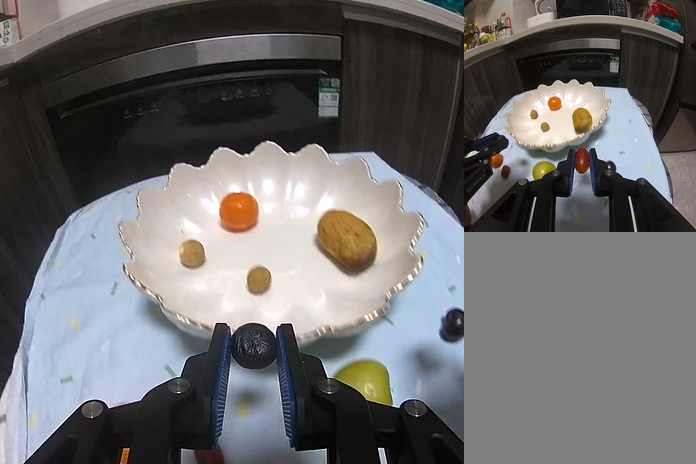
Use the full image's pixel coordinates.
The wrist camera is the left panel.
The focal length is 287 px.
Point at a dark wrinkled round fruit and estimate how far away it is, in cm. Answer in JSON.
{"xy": [254, 346], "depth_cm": 11.5}
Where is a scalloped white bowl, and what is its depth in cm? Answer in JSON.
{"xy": [350, 325], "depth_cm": 16.4}
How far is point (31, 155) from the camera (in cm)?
41.7
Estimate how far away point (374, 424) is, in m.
0.063
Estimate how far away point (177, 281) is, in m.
0.264
